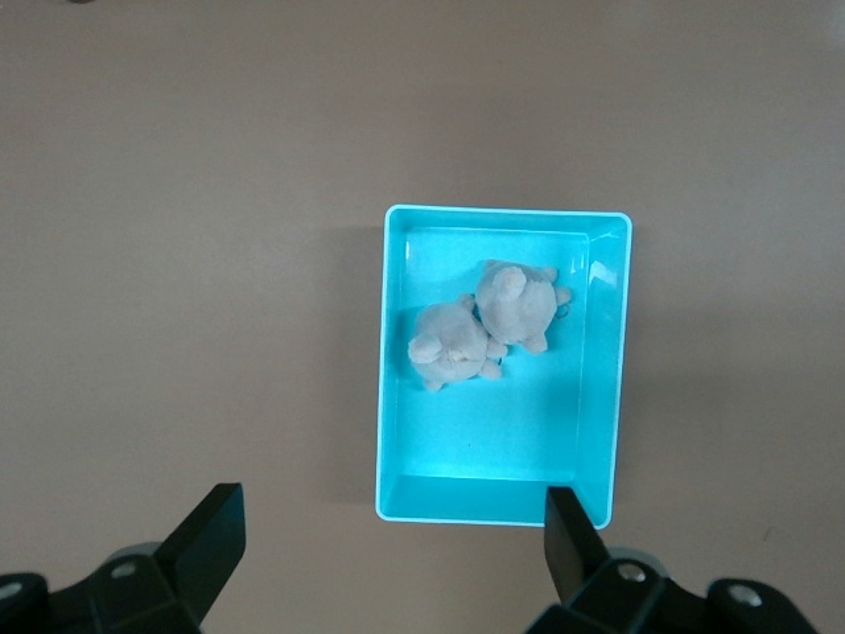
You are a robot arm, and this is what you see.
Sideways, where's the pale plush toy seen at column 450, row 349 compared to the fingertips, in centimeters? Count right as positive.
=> 3.5
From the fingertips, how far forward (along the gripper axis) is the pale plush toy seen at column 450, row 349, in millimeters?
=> 376
